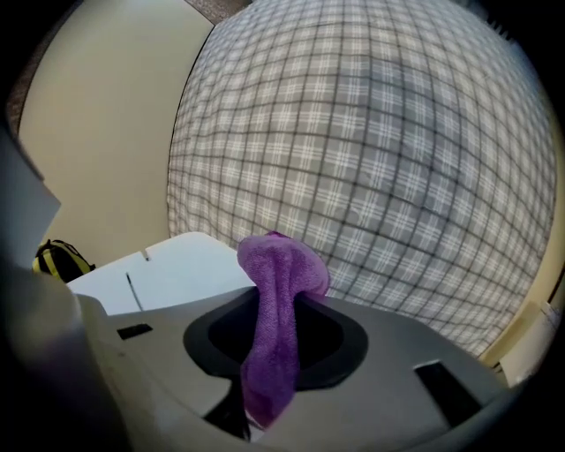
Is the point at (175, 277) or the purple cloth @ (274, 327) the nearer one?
Pretty sure it's the purple cloth @ (274, 327).
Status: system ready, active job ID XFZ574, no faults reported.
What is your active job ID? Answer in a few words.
XFZ574
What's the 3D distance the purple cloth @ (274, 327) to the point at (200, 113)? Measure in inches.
About 29.2 inches, straight-line.
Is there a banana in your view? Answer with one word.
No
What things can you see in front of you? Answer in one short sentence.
I can see a purple cloth, a large checked fabric, a white surface, a black and yellow item, and parts of a gripper.
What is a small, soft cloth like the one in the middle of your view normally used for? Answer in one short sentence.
It is normally used for wiping or drying things.
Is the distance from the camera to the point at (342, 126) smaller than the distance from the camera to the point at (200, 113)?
yes
